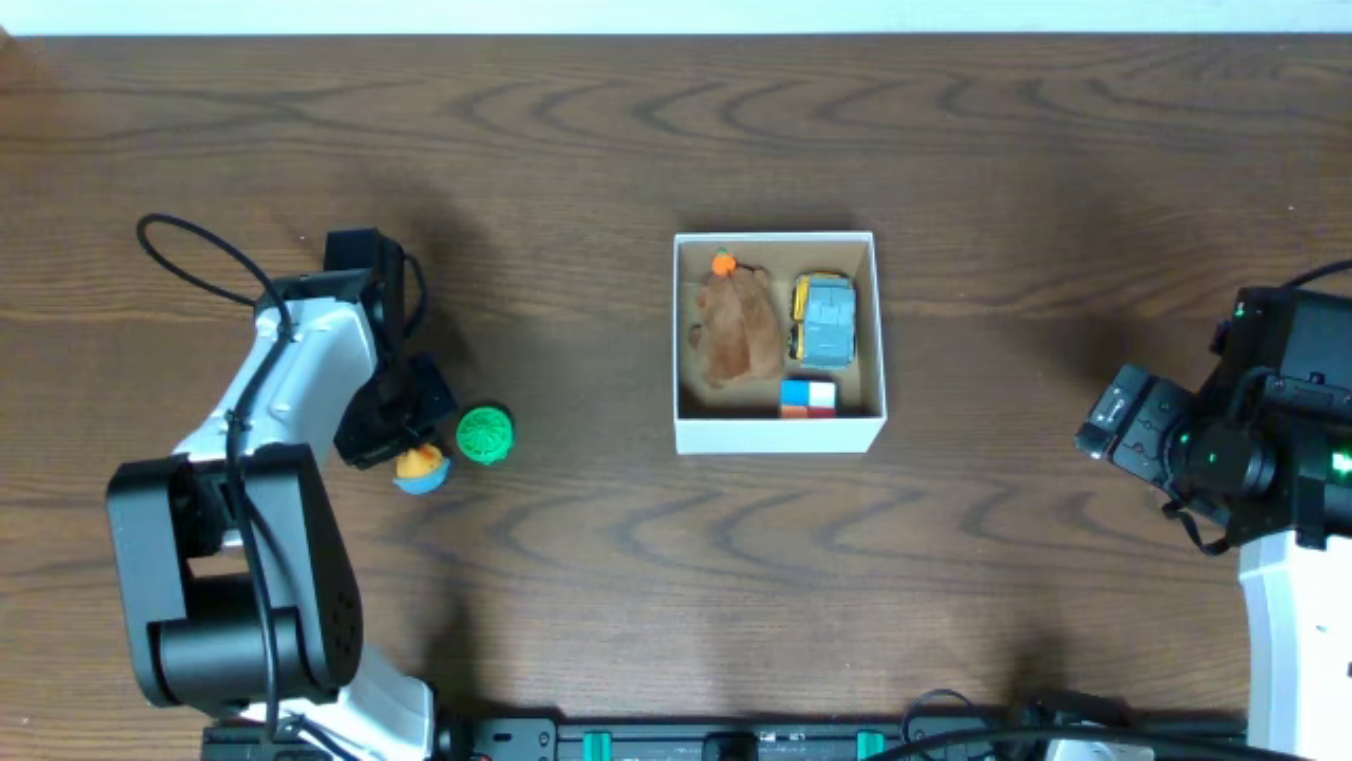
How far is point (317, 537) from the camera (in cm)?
46.3
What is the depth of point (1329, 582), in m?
0.433
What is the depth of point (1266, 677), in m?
0.450
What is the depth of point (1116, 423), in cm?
65.9
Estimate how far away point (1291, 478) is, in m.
0.448
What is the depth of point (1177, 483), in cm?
61.0
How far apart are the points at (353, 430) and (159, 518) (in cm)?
35.1
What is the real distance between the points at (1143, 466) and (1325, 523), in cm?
19.5
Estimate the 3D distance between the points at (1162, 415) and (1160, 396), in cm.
1.3
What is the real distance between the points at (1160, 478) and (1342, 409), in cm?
14.2
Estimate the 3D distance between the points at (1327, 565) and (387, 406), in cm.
61.7
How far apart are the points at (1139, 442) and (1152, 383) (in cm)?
4.0
